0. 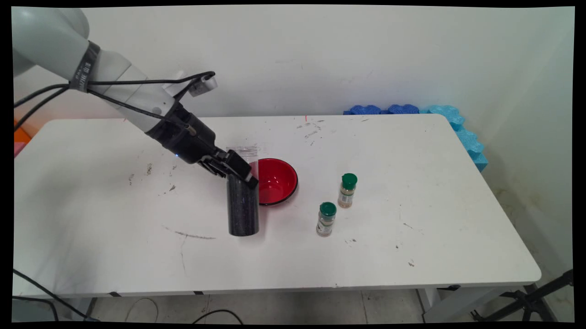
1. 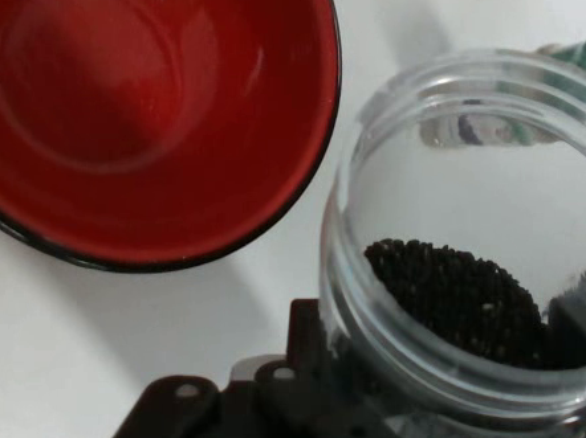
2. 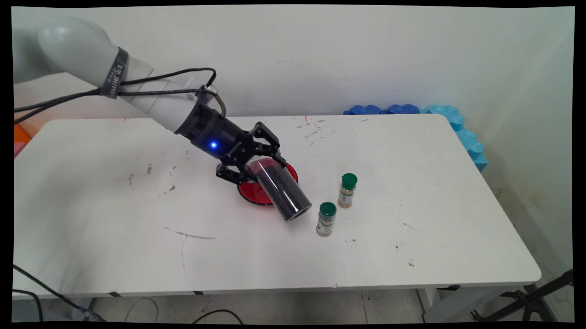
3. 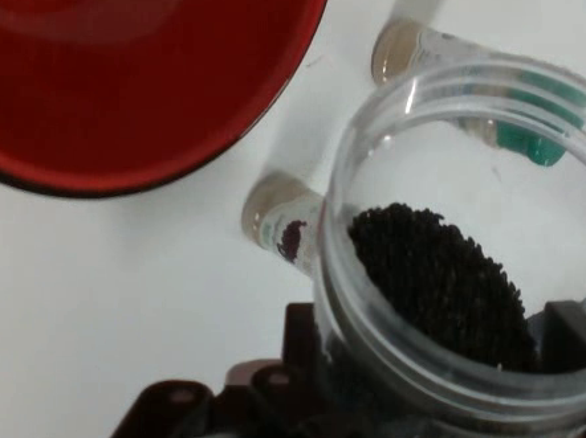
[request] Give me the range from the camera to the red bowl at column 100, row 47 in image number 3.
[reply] That's 27.9 cm.
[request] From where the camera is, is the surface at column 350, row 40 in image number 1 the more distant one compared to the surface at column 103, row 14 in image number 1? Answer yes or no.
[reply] yes
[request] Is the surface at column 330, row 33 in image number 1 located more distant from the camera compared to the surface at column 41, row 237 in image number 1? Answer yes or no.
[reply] yes
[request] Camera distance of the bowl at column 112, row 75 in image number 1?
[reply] Somewhere near 32.1 cm.
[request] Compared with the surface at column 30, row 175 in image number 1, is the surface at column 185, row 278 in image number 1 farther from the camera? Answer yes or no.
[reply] yes
